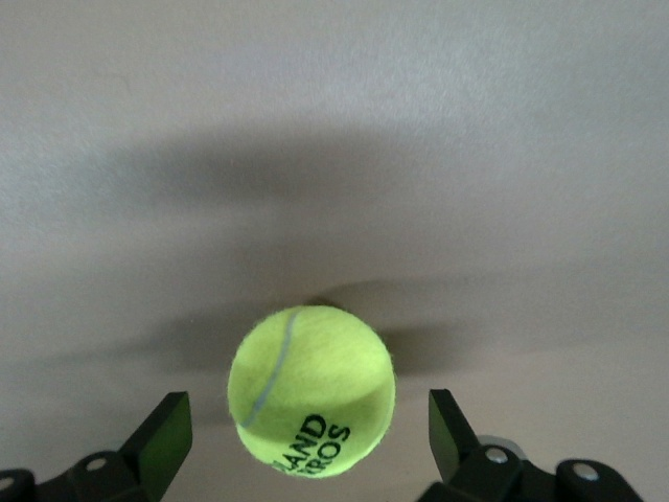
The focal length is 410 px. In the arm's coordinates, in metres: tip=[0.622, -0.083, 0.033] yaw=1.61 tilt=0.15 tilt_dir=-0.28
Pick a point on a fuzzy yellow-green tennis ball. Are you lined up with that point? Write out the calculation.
Fuzzy yellow-green tennis ball: at (312, 382)
Where the gripper would land: (310, 400)
Gap right in the image ~ 0.003 m
Gap up in the image ~ 0.016 m
Image right, in the arm's axes = (cos(yaw), sin(yaw)) = (cos(1.61), sin(1.61)) = (-0.039, 0.999)
Image up, in the arm's axes = (-sin(yaw), cos(yaw)) = (-0.999, -0.039)
Move = gap right * image right + gap up * image up = 0.003 * (-0.039, 0.999) + 0.016 * (-0.999, -0.039) = (-0.016, 0.002) m
New position = tip + move = (0.622, -0.083) + (-0.016, 0.002) = (0.606, -0.081) m
Length of the move = sqrt((-0.016)**2 + 0.002**2) = 0.016 m
Lined up (within 0.02 m)? 0.016 < 0.02, so yes
